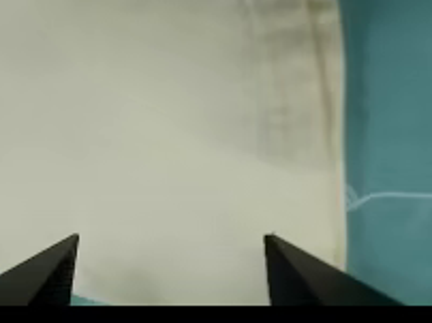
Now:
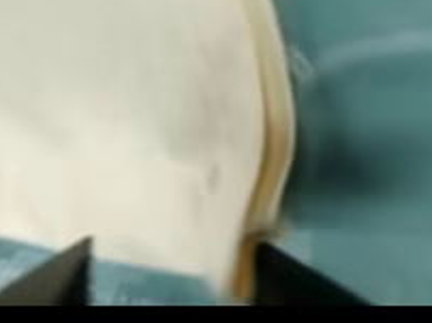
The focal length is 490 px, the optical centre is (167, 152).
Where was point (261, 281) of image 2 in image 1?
on the gripper
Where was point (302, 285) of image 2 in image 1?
on the gripper
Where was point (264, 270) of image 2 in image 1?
on the gripper
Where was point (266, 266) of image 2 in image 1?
on the gripper
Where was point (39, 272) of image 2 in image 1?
on the gripper
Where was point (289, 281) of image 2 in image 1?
on the gripper
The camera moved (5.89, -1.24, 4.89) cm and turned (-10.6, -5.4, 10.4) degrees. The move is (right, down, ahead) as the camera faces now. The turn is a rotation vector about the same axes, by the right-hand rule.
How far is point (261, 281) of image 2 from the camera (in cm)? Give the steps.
Same point in image 1: it moves with the camera, so can't triangulate
Estimated depth ~ 17.4 cm
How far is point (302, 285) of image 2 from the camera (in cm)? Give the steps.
Same point in image 1: it moves with the camera, so can't triangulate
Estimated depth ~ 14.5 cm
